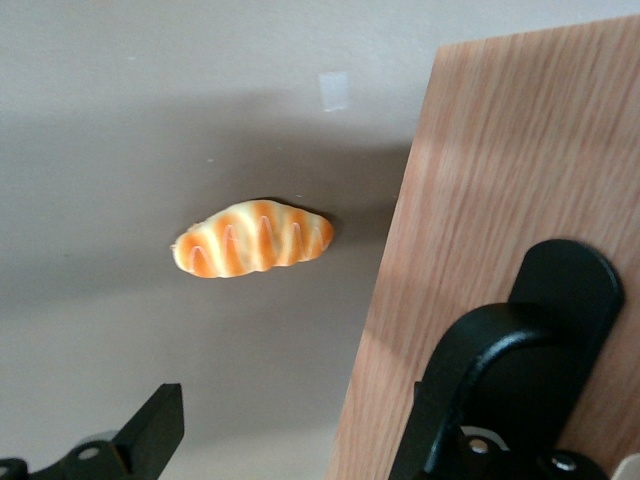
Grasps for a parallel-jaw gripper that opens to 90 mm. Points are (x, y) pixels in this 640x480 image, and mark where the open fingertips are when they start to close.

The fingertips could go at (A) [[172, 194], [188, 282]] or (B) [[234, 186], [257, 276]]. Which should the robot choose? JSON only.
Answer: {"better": "B", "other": "slips"}

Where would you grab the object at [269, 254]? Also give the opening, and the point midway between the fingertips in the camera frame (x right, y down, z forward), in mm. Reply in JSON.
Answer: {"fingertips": [[251, 187], [259, 272]], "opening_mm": 80, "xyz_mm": [-59, -12, 342]}

